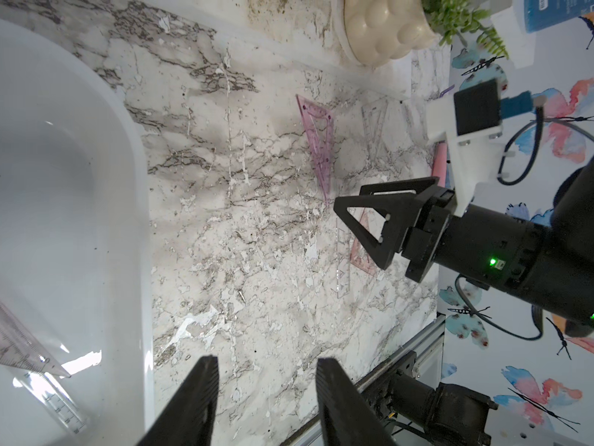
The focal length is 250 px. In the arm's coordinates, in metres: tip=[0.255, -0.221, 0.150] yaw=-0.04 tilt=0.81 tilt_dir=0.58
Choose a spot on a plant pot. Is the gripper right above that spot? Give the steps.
Plant pot: pixel (388, 28)
Spot straight below the gripper: (154, 290)
Gap right in the picture ≈ 0.224 m
Gap up in the picture ≈ 0.249 m
Picture right, in the arm's axes = (cos(yaw), sin(yaw)) = (cos(-0.04), sin(-0.04)) = (0.999, -0.040)
Picture up, in the arm's axes = (-sin(yaw), cos(yaw)) = (0.040, 0.999)
Move = gap right · picture right + gap up · picture up = 0.224 · (0.999, -0.040) + 0.249 · (0.040, 0.999) = (0.234, 0.240) m
Target = tip + move = (0.255, -0.221) + (0.234, 0.240) = (0.489, 0.019) m
Distance to move = √(0.234² + 0.240²) = 0.335 m
Lined up (within 0.02 m)? 0.335 ≥ 0.02, so no
